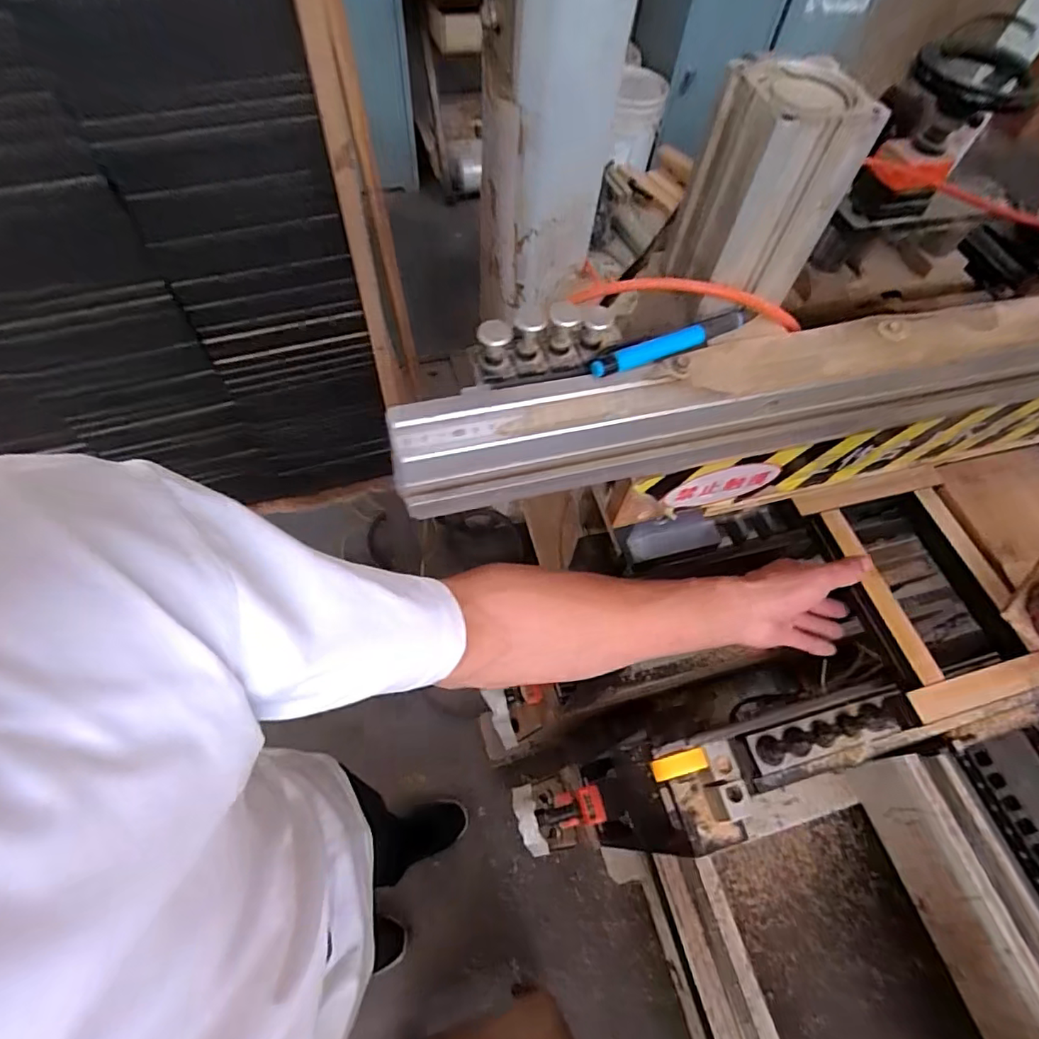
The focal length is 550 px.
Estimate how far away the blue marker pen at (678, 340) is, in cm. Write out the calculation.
Edge pixels: (588, 370), (749, 318)
Real size parallel to the image plane ≈ 10.7 cm
Apparent size = √((749 − 588)² + (370 − 318)²) = 169 px
Distance = focal length × real size ÷ apparent size = 550 × 10.7 ÷ 169 = 34.8 cm
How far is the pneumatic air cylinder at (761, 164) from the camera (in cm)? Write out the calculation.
Edge pixels: (820, 57), (739, 289)
Real size parallel to the image plane ≈ 14.4 cm
Apparent size = √((820 − 739)² + (289 − 57)²) = 246 px
Distance = focal length × real size ÷ apparent size = 550 × 14.4 ÷ 246 = 32.2 cm
